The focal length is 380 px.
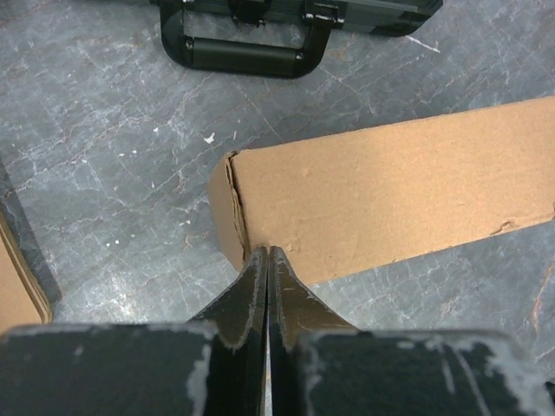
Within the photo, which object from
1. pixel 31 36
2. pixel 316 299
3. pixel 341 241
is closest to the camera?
pixel 316 299

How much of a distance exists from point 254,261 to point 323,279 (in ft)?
0.129

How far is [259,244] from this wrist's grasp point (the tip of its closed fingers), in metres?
0.005

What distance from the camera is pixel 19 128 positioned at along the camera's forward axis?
0.977 ft

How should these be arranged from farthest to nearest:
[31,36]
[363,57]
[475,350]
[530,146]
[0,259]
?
[363,57], [31,36], [0,259], [530,146], [475,350]

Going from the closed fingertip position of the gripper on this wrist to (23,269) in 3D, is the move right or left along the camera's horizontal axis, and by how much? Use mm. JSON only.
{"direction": "left", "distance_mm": 182}

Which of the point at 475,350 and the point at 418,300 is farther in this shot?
the point at 418,300

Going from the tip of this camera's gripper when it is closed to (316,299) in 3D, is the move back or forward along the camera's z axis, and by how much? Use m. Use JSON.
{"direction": "back", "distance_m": 0.057}

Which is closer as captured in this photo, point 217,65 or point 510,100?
point 217,65

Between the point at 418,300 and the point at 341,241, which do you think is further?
the point at 418,300

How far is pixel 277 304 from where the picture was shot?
88mm

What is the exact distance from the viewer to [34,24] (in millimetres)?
303

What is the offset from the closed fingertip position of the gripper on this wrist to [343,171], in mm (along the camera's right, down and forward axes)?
(32, -34, 9)

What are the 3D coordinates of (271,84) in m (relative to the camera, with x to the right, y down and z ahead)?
(-0.005, -0.114, 0.346)

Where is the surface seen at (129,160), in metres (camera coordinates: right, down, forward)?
(-0.125, -0.040, 0.316)

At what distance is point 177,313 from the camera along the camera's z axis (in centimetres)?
31.9

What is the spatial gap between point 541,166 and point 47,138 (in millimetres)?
340

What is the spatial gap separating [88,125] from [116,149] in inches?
1.19

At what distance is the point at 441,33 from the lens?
0.389 meters

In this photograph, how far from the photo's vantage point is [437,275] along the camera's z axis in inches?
14.77

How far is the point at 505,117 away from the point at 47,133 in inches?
12.67

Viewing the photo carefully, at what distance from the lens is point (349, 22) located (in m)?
0.336

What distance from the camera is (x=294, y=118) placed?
1.146 feet

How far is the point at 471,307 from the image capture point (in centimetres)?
38.2

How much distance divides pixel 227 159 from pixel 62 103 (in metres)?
0.228

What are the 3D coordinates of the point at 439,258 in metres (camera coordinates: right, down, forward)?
(0.162, 0.051, 0.376)

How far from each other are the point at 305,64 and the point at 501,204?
0.709 feet
